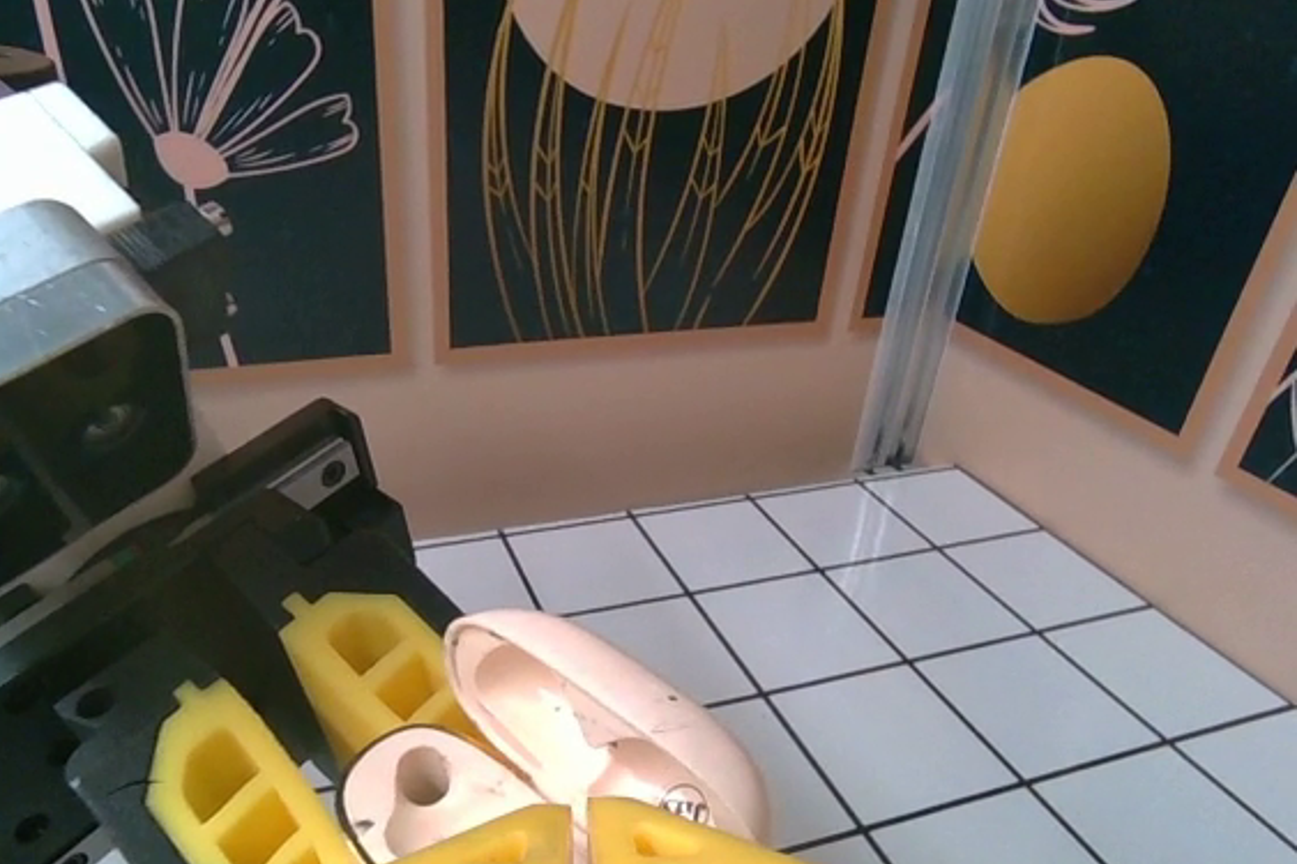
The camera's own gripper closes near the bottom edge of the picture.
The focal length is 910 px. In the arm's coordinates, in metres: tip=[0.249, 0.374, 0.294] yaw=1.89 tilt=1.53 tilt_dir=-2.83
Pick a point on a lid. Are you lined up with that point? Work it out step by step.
Lid: pixel (583, 720)
Spot straight below the gripper: below the picture
Gap right in the picture ≈ 0.002 m
Gap up in the picture ≈ 0.031 m
Picture right, in the arm's axes = (cos(yaw), sin(yaw)) = (cos(1.89), sin(1.89)) = (-0.314, 0.949)
Picture up, in the arm's axes = (-sin(yaw), cos(yaw)) = (-0.949, -0.314)
Move = gap right · picture right + gap up · picture up = 0.002 · (-0.314, 0.949) + 0.031 · (-0.949, -0.314) = (-0.030, -0.008) m
New position = tip + move = (0.249, 0.374) + (-0.030, -0.008) = (0.219, 0.366) m
Distance to move = √((-0.030)² + (-0.008)²) = 0.031 m
Lined up (within 0.02 m)? 0.031 ≥ 0.02, so no
